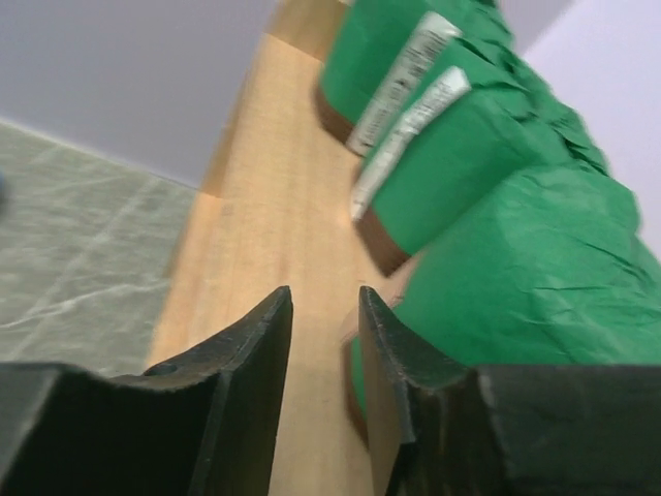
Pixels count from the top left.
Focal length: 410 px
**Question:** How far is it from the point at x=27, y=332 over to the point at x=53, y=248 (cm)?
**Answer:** I get 12.6 centimeters.

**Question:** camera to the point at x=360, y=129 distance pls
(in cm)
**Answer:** Maybe 28.4 centimeters.

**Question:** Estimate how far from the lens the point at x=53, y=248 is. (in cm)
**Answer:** 57.0 centimeters.

